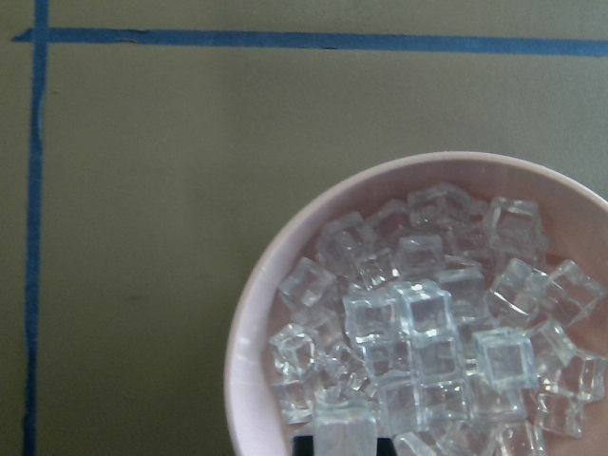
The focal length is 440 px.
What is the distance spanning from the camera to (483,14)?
0.925 ft

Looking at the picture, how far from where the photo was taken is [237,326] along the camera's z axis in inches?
7.46

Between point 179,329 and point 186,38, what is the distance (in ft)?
0.629

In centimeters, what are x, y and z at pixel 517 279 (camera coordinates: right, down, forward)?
(11.0, 2.8, 22.8)

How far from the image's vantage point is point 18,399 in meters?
0.295

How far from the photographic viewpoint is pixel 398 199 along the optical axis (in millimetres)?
236

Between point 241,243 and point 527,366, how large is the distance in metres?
0.177

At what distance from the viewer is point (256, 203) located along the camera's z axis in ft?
0.947

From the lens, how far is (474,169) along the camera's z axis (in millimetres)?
197

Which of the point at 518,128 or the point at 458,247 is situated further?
the point at 518,128

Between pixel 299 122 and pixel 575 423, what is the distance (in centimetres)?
23.3

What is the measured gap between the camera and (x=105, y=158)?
0.291 meters

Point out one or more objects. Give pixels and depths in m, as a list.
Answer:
- round pink plastic bowl (249, 314): 0.199 m

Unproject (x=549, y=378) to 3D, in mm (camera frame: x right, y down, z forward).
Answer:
(130, 81, 233)

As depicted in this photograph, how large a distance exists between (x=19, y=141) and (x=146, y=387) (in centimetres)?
18.5

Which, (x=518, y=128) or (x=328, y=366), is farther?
(x=518, y=128)

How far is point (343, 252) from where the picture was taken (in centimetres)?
23.8

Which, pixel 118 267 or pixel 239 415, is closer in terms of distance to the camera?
pixel 239 415
